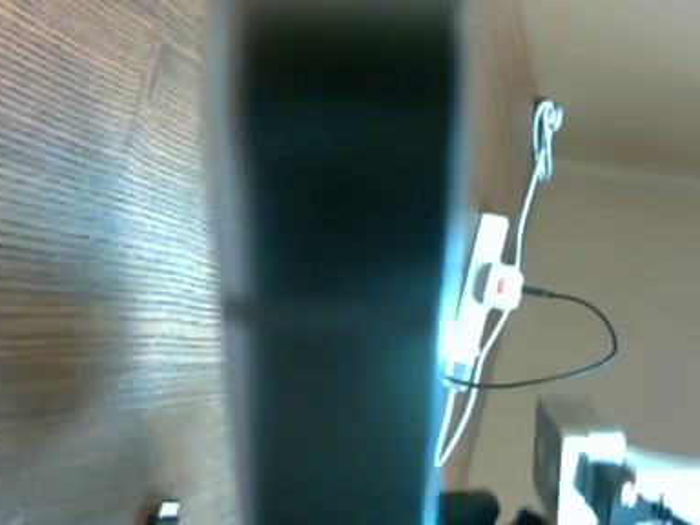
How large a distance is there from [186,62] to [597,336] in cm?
89.9

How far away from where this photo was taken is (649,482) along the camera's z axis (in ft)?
0.674

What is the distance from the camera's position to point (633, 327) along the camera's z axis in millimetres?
935

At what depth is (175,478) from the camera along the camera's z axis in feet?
0.772

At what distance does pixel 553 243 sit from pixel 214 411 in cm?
84.0

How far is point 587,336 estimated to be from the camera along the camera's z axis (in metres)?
0.955

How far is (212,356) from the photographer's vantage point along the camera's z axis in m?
0.243

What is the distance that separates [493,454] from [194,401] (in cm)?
84.7

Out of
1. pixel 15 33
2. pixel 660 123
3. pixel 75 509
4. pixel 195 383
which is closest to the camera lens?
pixel 15 33

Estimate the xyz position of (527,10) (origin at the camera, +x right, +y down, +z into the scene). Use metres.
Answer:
(0.188, -0.266, 0.625)

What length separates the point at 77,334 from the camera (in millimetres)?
176

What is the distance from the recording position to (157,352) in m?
0.211

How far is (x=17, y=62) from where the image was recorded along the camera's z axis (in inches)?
5.68

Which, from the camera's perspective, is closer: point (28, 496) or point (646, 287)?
point (28, 496)

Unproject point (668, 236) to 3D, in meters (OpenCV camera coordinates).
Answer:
(0.507, -0.042, 0.936)

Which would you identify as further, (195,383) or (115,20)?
(195,383)

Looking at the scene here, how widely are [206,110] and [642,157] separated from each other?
2.859 ft
